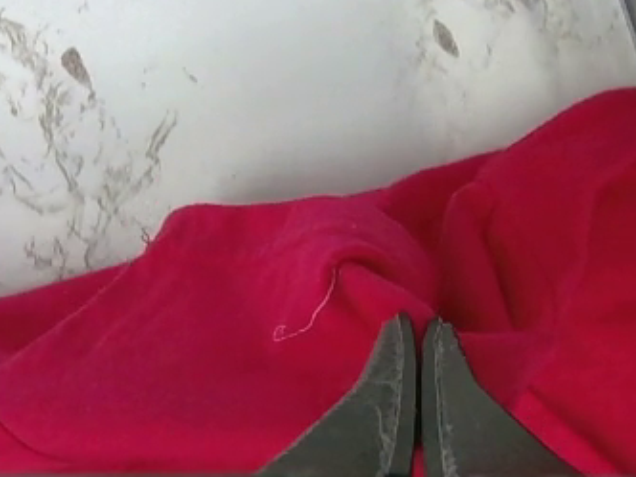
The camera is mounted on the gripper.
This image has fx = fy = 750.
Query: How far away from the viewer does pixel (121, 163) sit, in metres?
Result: Roughly 0.27m
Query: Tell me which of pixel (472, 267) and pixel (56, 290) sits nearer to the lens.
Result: Pixel (472, 267)
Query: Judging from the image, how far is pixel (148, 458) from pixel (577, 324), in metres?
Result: Roughly 0.13m
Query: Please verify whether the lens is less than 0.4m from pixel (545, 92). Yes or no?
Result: Yes
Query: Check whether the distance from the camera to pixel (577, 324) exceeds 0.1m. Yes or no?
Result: Yes
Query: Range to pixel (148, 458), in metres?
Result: Roughly 0.21m
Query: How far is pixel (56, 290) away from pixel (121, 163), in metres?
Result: Roughly 0.05m
